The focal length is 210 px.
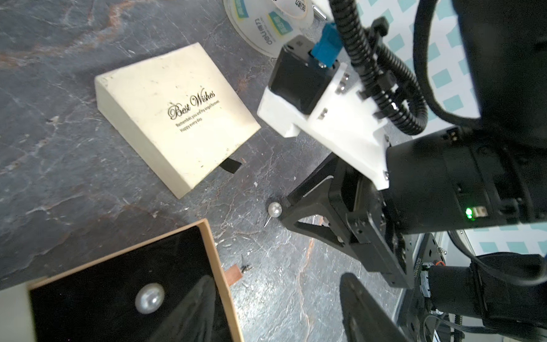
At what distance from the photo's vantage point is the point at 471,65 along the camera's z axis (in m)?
0.082

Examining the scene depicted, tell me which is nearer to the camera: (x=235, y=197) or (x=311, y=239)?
(x=235, y=197)

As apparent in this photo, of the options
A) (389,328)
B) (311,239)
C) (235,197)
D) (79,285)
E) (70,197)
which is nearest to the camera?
(389,328)

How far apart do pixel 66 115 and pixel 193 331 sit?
0.478ft

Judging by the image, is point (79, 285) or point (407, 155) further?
point (407, 155)

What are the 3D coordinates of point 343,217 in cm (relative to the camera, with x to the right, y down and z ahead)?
(4.5, 2.8, 13.4)

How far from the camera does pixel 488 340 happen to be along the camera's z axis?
452mm

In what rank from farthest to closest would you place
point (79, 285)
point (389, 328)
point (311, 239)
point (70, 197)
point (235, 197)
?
point (311, 239) > point (235, 197) > point (70, 197) > point (79, 285) > point (389, 328)

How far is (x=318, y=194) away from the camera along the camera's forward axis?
0.155m

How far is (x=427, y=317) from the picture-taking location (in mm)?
301

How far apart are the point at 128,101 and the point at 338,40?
0.122m

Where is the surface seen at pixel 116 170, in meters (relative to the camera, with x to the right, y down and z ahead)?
(-0.105, 0.000, 0.142)

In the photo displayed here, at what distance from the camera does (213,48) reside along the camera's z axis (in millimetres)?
217

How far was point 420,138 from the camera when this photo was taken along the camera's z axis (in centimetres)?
12.9

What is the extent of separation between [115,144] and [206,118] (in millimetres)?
64

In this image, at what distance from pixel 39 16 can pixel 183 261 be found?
0.582 ft

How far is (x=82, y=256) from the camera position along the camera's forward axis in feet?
0.400

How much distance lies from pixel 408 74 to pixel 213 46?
186 millimetres

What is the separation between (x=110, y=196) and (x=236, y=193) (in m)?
0.090

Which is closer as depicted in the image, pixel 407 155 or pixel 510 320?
pixel 407 155

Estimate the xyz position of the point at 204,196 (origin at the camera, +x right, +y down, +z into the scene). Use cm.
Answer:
(-5.6, 2.0, 17.2)

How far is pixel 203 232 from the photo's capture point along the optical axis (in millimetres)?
139

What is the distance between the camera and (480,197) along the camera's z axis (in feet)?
0.339
